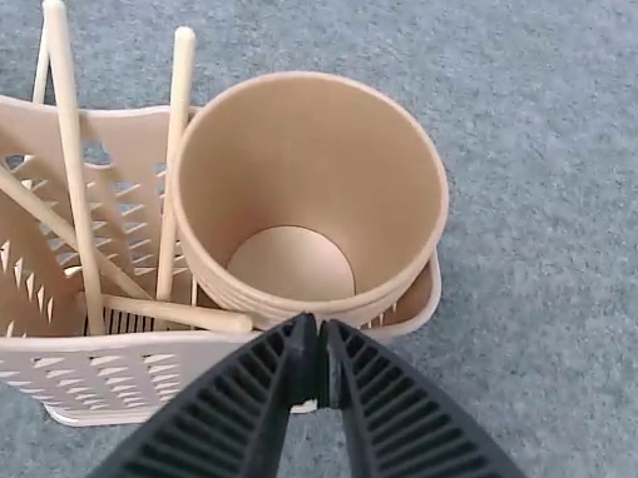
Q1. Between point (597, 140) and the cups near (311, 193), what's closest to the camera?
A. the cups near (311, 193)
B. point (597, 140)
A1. A.

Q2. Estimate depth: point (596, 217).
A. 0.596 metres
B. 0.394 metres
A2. B.

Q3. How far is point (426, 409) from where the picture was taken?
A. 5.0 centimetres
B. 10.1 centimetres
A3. B.

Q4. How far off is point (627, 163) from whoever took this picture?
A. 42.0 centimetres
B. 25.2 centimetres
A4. A.

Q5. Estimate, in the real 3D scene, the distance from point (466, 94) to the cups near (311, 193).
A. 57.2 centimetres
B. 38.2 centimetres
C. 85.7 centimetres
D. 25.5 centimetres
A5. D.

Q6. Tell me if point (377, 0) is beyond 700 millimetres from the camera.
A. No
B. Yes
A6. A.

